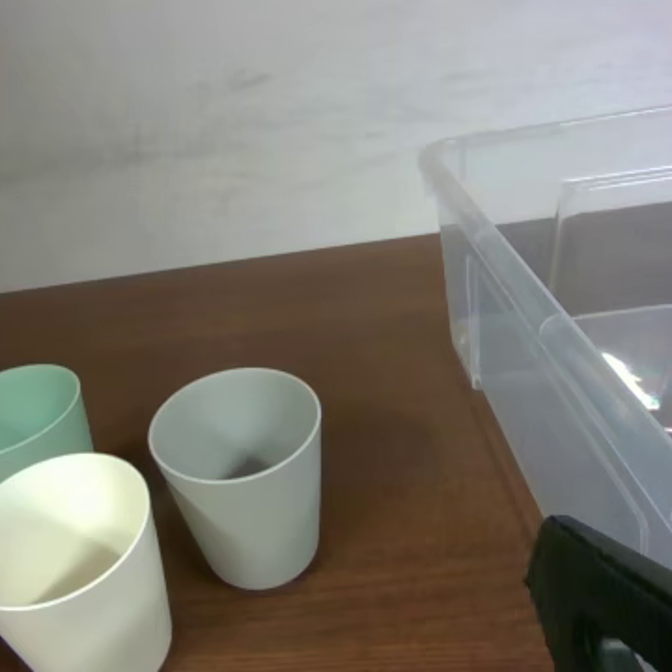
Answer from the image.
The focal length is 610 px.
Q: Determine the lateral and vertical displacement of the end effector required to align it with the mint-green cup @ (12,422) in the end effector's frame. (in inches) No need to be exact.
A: left: 5 in; down: 5 in
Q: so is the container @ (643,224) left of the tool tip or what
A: no
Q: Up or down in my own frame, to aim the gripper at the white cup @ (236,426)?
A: down
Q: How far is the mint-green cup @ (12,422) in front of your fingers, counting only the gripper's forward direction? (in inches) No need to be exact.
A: 9 in
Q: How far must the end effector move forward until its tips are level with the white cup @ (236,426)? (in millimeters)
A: 188 mm
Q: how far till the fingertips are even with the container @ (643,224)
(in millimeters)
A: 317 mm
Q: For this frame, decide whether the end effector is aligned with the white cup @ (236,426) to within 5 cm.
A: no
